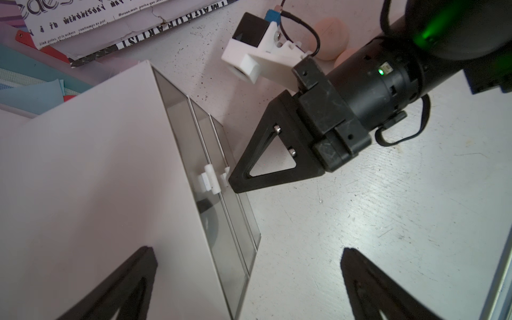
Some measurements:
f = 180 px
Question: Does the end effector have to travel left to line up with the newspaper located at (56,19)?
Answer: yes

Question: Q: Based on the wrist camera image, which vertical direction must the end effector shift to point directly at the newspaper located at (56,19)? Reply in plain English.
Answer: Looks like up.

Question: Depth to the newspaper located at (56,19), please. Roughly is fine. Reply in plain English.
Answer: 20 centimetres.

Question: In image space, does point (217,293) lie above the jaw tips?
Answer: No.

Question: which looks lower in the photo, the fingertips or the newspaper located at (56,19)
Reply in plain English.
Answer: In the photo, the fingertips appear lower than the newspaper located at (56,19).

